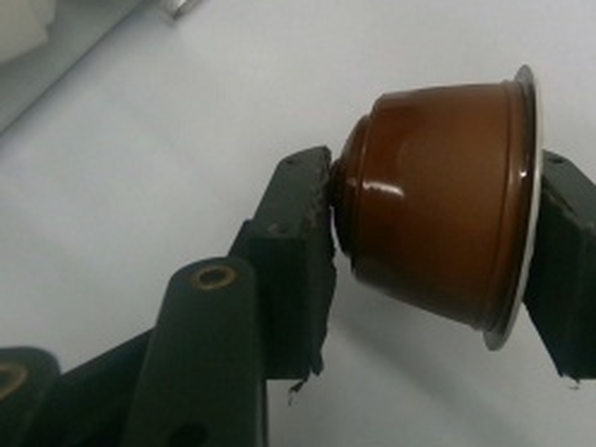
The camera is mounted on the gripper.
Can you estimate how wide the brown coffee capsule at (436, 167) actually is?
3.4 centimetres wide.

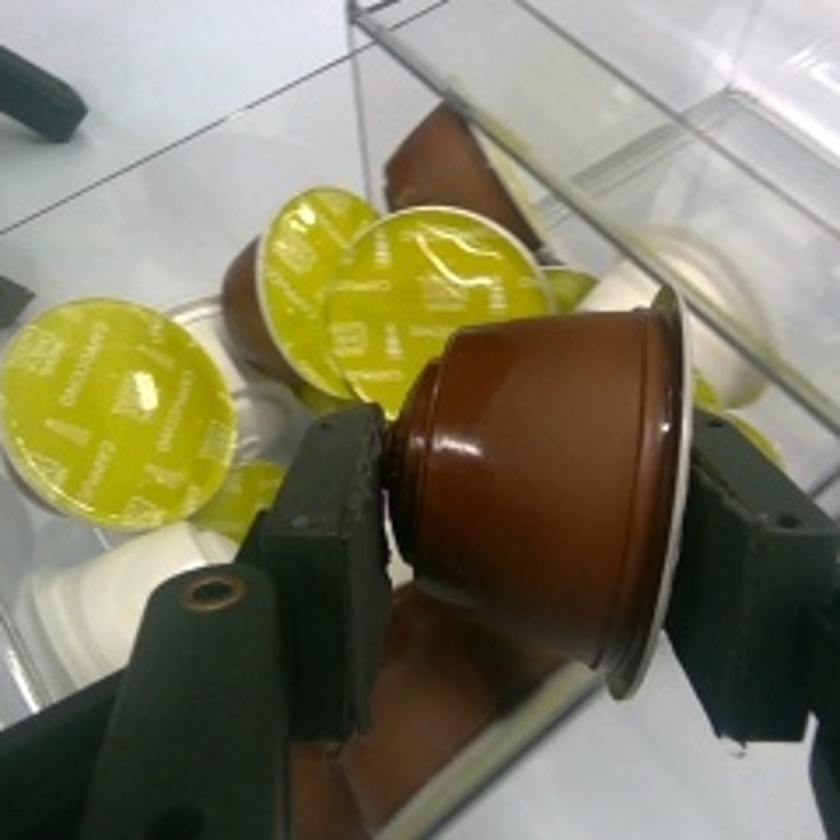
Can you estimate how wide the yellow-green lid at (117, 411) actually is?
5.0 centimetres wide.

